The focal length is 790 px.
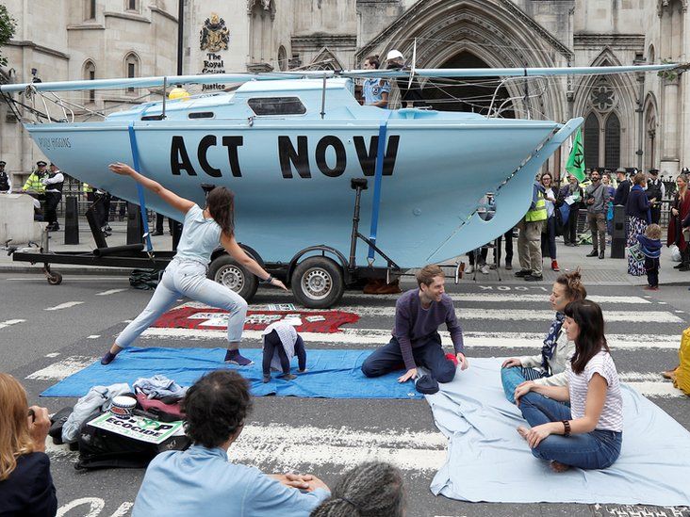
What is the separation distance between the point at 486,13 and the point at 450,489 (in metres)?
29.5

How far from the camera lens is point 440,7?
103ft

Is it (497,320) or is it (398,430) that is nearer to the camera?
(398,430)

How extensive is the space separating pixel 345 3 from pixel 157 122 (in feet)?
82.1

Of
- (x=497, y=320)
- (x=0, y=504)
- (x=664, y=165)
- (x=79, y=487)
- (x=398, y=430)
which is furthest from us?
(x=664, y=165)

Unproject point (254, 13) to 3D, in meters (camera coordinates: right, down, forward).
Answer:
(-3.67, -9.91, 32.05)

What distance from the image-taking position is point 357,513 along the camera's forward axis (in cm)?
232

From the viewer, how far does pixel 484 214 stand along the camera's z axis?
11.5 meters

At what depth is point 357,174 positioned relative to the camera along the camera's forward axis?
1116cm

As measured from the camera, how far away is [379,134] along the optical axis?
10827mm

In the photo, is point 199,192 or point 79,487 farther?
point 199,192

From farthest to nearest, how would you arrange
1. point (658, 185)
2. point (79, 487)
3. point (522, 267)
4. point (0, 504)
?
point (658, 185) → point (522, 267) → point (79, 487) → point (0, 504)

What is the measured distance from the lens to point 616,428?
4.91 meters

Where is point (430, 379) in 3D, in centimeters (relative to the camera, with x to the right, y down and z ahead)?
(74, 105, 684)

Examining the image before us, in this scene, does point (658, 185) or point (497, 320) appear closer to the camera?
point (497, 320)

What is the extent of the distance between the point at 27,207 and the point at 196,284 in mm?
14053

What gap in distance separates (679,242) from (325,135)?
834cm

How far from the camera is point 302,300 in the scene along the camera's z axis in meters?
11.1

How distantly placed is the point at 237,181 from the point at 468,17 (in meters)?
23.0

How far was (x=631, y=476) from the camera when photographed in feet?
16.1

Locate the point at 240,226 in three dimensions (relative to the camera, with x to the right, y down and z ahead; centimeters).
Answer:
(-159, -49, 1211)

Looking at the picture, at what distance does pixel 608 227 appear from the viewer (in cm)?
2030

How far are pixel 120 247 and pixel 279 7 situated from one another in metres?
22.7
